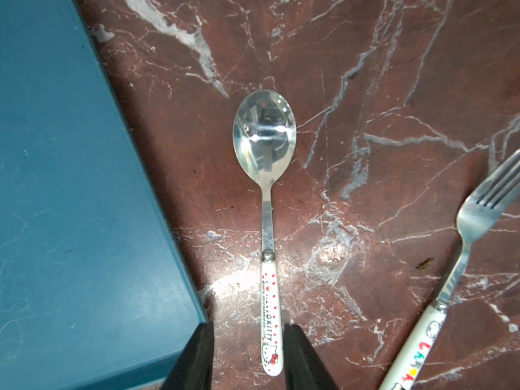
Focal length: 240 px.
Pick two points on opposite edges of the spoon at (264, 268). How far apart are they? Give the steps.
Actual span ~ 17.3 cm
Edge pixels: (264, 90), (264, 370)
Apparent span = 370 - 90 = 280 px
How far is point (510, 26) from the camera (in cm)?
13.1
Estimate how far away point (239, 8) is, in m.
0.136
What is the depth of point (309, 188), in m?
0.154
